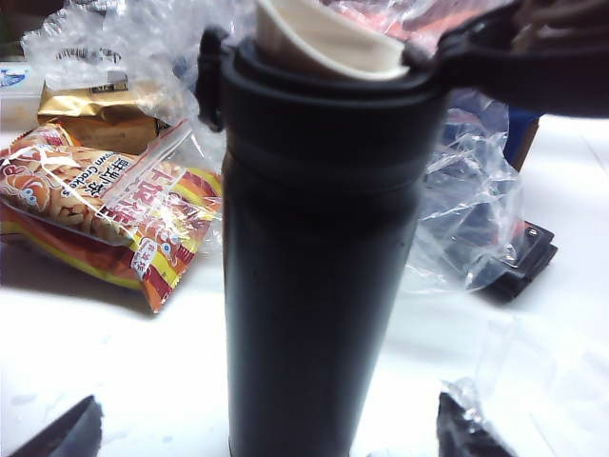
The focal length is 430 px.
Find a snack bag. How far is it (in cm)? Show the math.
Pixel: (126, 218)
Edge pixels: (15, 141), (204, 233)
Span in the image = √((204 - 15)² + (233 - 141)²) = 210 px
Physical span ≈ 15.1 cm
Depth = focal length · physical span / span in the image = 430 · 15.1 / 210 = 30.9 cm
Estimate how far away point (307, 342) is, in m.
0.141
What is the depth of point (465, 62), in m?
0.098
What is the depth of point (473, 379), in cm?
27.3
